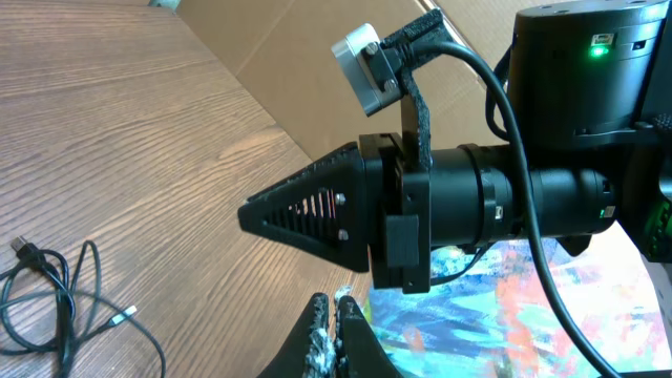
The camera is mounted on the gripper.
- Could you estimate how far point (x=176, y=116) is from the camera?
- Its depth is about 25.3 inches.
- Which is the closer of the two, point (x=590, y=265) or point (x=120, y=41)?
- Point (x=120, y=41) is closer.
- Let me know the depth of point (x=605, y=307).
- It's roughly 32.3 inches from the lens.
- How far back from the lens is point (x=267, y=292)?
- Point (x=267, y=292) sits about 22.3 inches away.
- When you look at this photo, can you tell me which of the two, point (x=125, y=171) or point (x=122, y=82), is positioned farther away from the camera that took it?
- Point (x=122, y=82) is the farther one.
